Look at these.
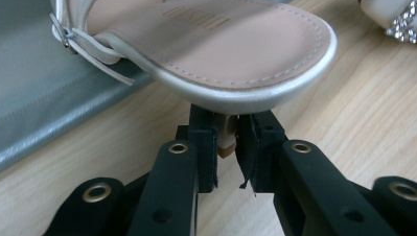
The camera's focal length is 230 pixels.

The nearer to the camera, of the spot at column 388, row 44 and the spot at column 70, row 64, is the spot at column 70, row 64.
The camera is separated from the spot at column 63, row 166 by 0.132 m.
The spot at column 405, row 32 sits 0.169 m from the camera.
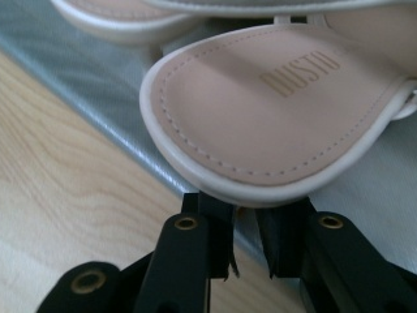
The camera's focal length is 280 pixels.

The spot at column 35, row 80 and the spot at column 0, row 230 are 0.083 m apart.
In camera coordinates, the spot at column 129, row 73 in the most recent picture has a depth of 0.159 m.
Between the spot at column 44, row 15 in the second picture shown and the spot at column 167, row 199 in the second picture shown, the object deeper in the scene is the spot at column 44, row 15 in the second picture shown.
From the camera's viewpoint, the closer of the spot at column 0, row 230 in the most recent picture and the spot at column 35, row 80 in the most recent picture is the spot at column 0, row 230 in the most recent picture.
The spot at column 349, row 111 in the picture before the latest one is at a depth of 0.168 m.
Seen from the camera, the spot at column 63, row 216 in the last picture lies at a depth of 0.134 m.
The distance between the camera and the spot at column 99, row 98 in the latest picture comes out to 0.153 m.
